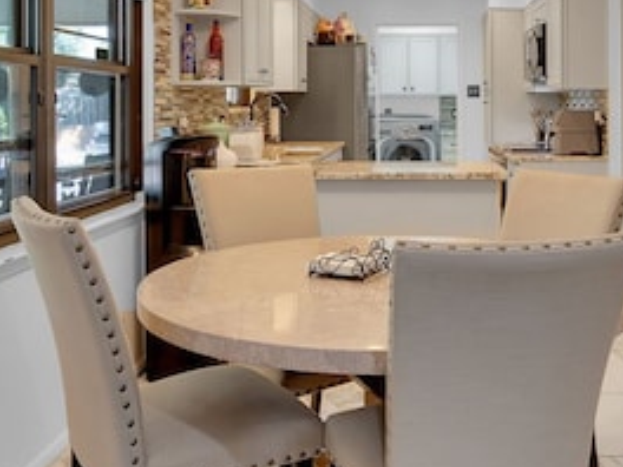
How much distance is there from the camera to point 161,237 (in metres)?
3.63

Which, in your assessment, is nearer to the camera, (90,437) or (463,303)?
(463,303)

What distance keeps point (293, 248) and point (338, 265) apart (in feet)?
1.50

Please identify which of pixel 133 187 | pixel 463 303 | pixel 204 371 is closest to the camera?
pixel 463 303

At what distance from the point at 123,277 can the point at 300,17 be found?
308 centimetres

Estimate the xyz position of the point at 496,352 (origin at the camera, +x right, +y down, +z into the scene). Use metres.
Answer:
(0.34, 0.21, 1.41)

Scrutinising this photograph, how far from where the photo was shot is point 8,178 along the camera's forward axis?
2.80m

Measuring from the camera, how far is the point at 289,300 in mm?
1919

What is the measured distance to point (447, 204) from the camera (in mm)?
3787

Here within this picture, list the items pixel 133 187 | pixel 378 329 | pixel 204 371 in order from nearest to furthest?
pixel 378 329 < pixel 204 371 < pixel 133 187

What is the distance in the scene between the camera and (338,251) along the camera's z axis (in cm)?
247

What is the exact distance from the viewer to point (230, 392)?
6.94ft

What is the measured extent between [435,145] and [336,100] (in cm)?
180

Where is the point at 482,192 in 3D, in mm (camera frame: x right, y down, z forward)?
(852, -206, 3783)

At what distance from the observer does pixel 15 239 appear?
2.66m

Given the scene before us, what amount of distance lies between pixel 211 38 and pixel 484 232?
1.75 m

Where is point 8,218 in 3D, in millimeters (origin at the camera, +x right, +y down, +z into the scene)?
(-994, -70, 2753)

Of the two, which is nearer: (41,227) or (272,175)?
(41,227)

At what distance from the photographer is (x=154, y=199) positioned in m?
3.56

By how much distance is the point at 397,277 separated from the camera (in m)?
1.33

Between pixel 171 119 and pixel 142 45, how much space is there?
47 centimetres

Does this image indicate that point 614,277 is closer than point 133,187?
Yes

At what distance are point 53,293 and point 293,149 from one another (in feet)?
13.5
